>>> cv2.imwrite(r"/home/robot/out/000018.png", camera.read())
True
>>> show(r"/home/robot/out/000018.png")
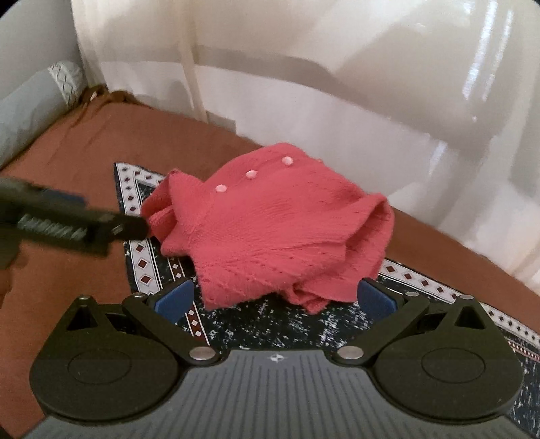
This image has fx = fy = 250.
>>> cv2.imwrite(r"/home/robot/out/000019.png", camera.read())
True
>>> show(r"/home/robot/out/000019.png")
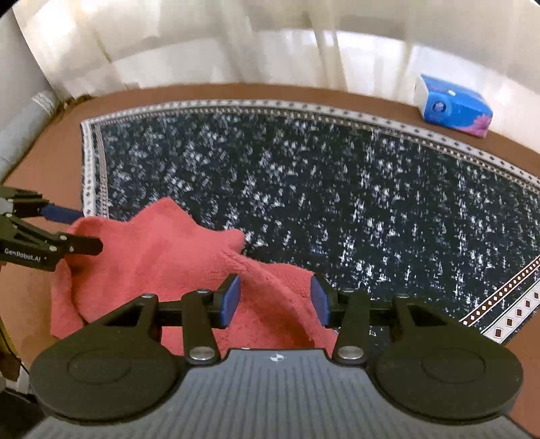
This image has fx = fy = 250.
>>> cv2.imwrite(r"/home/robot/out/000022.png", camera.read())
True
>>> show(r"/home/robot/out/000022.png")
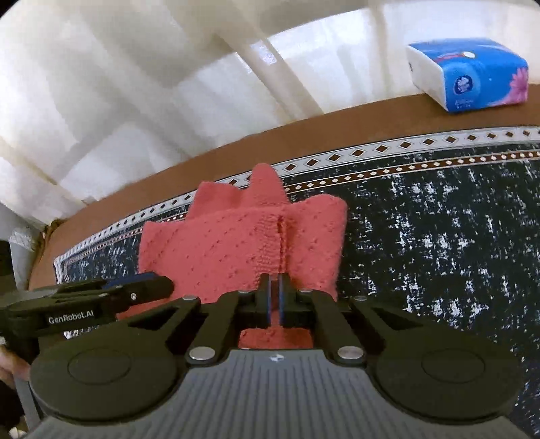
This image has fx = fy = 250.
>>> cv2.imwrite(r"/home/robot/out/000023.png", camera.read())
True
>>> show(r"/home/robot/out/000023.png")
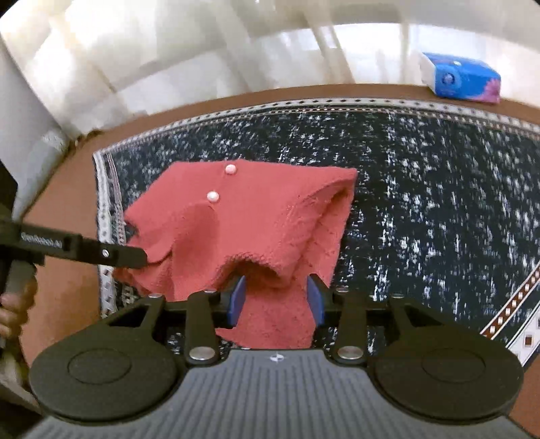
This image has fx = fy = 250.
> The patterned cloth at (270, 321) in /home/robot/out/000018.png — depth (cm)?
21
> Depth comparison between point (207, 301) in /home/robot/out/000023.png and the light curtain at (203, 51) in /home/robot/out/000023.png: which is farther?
light curtain at (203, 51) in /home/robot/out/000023.png
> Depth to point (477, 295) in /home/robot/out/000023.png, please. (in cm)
13
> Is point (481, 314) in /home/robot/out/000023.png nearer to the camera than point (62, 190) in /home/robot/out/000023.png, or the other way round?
point (481, 314) in /home/robot/out/000023.png
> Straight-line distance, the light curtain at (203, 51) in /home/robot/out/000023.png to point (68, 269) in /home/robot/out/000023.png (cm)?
49
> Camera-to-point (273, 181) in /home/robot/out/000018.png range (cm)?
24
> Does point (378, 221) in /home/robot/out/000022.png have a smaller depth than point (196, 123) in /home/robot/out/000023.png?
Yes
